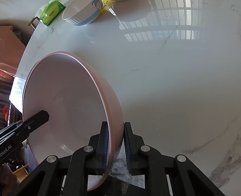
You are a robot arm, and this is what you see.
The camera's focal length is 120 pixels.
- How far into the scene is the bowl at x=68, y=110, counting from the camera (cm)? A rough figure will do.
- 17 cm
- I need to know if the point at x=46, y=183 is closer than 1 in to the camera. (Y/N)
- N
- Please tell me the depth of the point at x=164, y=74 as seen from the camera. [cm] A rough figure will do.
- 16 cm
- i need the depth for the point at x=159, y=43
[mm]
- 173 mm
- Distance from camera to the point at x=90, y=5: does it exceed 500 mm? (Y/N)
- N
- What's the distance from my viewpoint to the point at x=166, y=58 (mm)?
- 163 mm
